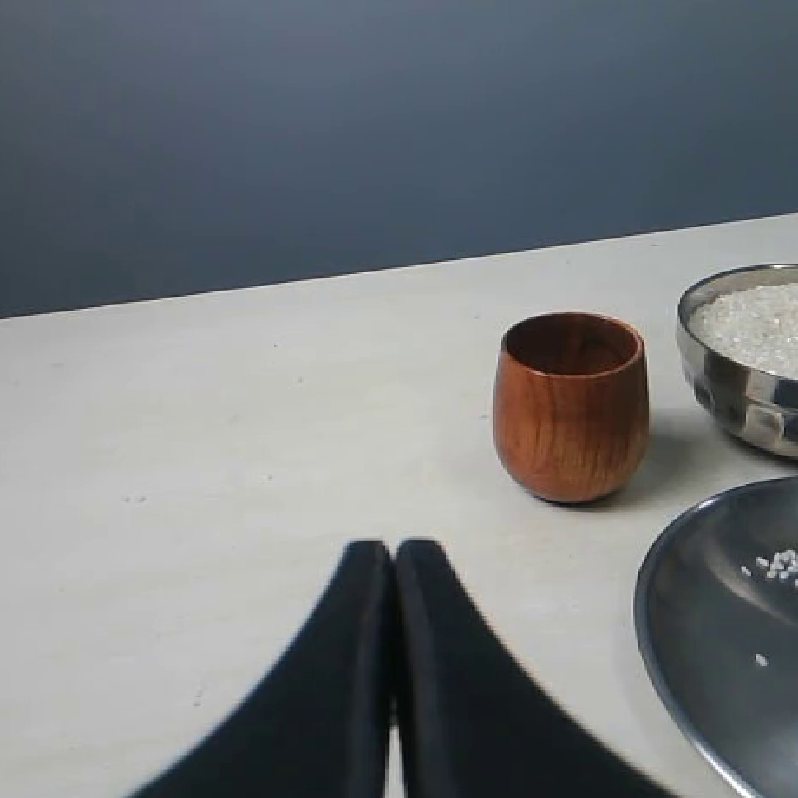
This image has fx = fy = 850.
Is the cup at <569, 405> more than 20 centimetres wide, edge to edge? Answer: No
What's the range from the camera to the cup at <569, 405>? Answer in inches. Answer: 14.9 inches
